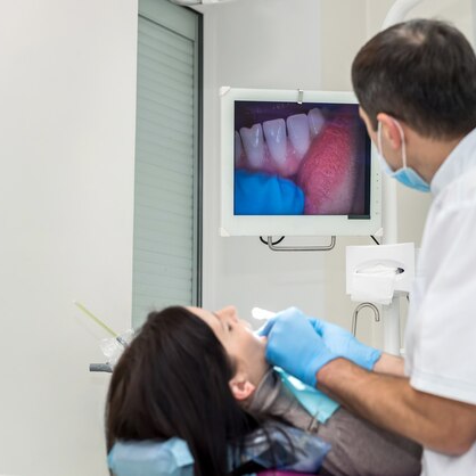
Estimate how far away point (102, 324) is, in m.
2.56
